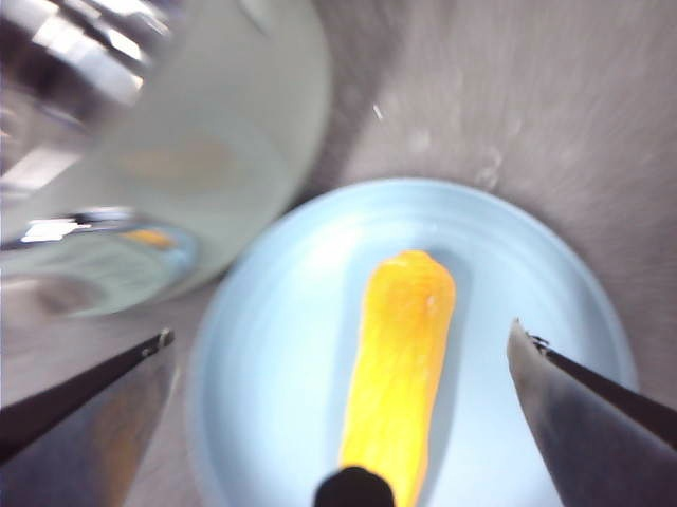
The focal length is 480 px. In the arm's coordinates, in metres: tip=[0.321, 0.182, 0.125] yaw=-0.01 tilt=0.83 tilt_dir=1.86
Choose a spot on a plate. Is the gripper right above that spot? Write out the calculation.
Plate: at (273, 359)
Spot straight below the gripper: (401, 383)
Error right in the image ≈ -0.076 m
Error up in the image ≈ 0.020 m
Image right, in the arm's axes = (cos(yaw), sin(yaw)) = (cos(-0.01), sin(-0.01)) = (1.000, -0.010)
Image up, in the arm's axes = (-sin(yaw), cos(yaw)) = (0.010, 1.000)
Move = error right * image right + error up * image up = -0.076 * (1.000, -0.010) + 0.020 * (0.010, 1.000) = (-0.076, 0.021) m
Target = tip + move = (0.321, 0.182) + (-0.076, 0.021) = (0.245, 0.203) m
Length of the move = sqrt((-0.076)^2 + 0.021^2) = 0.079 m
Lined up (within 0.02 m)? 0.079 >= 0.02, so no
